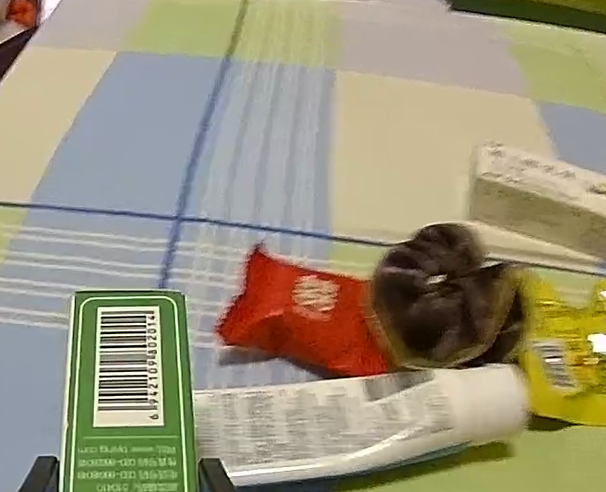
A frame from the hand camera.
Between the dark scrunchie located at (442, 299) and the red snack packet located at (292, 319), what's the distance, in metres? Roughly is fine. Best guess: 0.06 metres.
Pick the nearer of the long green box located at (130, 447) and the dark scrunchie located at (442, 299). the long green box
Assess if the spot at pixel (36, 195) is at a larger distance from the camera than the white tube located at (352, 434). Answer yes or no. yes
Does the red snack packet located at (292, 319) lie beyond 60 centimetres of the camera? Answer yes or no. no
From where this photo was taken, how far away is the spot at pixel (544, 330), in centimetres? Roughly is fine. Estimated at 28 centimetres.
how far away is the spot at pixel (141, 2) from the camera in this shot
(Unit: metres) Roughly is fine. It's 0.51 metres away.
